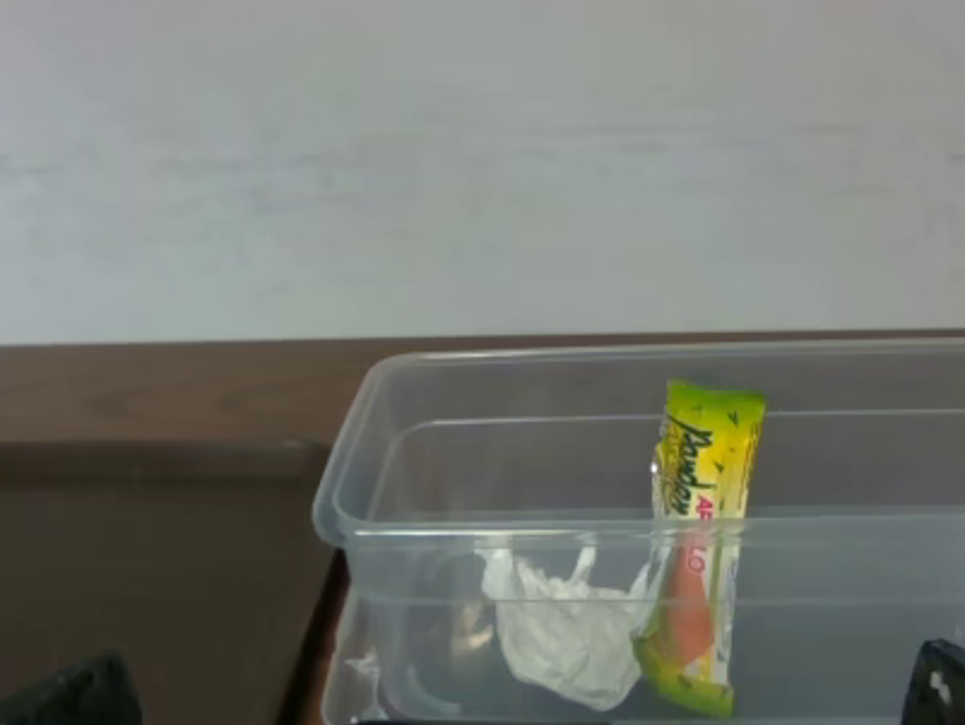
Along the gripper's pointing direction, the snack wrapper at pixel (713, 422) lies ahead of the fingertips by 22.7cm.
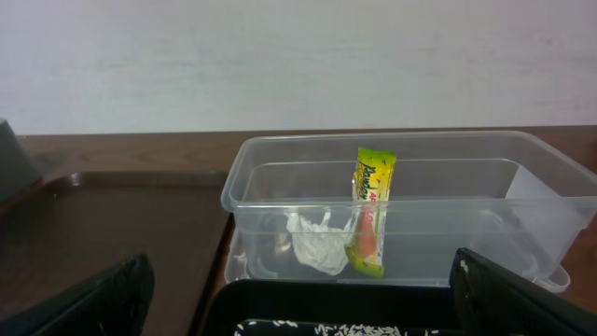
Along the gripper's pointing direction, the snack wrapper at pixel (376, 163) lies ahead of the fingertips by 22.7cm.
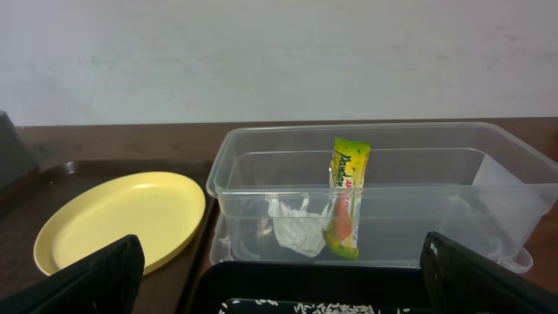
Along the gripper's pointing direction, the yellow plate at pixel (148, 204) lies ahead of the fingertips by 24.7cm.
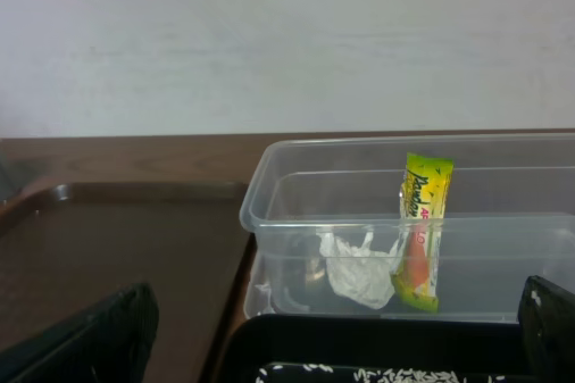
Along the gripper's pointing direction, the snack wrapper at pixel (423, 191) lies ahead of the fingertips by 21.8cm.
